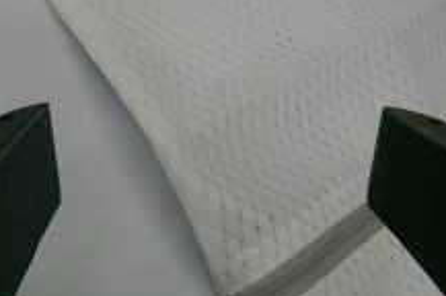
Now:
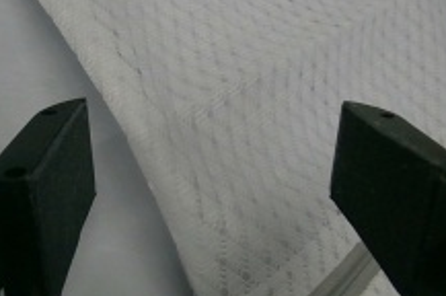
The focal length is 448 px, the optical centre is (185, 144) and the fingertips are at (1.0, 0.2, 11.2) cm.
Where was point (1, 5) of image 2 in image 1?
[64, 61]
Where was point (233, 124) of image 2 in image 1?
[233, 135]
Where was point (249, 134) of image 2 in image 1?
[247, 142]
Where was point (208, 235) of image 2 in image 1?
[213, 210]
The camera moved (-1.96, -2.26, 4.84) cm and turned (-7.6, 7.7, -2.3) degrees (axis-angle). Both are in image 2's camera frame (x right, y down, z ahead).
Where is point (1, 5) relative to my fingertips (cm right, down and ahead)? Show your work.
Same point in image 1: (64, 61)
Lens distortion: small
With the camera's turn undone = (64, 61) rotated by (7.6, -7.7, 2.3) degrees = (-4, -15)
Shift in y = -15 - 5 = -20 px
Pixels from centre = -15 - 144 = -159 px
Depth = (focal length × move down - pixels from centre × move ahead) / shift = (448 × (-2.26) - (-159) × 4.84) / (-20) = (-1012.48 - (-769.56)) / (-20) = -242.92 / (-20) = 12.1 cm
Right of the camera = (x - centre x) × depth / focal length = (1 - 185) × 12.1 / 448 = -5.0 cm
Down from the camera = (y - centre y) × depth / focal length = (5 - 144) × 12.1 / 448 = -3.8 cm
Offset = (right, down, depth) - fingertips = (-5.0, -3.8, 12.1) - (1.0, 0.2, 11.2) = (-6.0, -4.0, 0.9) cm
If I closed now, would that point be between the fingertips? no
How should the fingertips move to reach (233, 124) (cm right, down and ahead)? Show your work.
Same point in image 1: (233, 135)
Lens distortion: small
With the camera's turn undone = (233, 135) rotated by (7.6, -7.7, 2.3) degrees = (174, 76)
Shift in x = 174 - 233 = -59 px
Pixels from centre = 174 - 185 = -11 px
Depth = (focal length × move right - pixels from centre × move ahead) / shift = (448 × (-1.96) - (-11) × 4.84) / (-59) = (-878.08 - (-53.24)) / (-59) = -824.84 / (-59) = 14.0 cm
Right of the camera = (x - centre x) × depth / focal length = (233 - 185) × 14.0 / 448 = 1.5 cm
Down from the camera = (y - centre y) × depth / focal length = (124 - 144) × 14.0 / 448 = -0.6 cm
Offset = (right, down, depth) - fingertips = (1.5, -0.6, 14.0) - (1.0, 0.2, 11.2) = (0.5, -0.8, 2.8) cm
If I closed now, would that point be between the fingertips? no
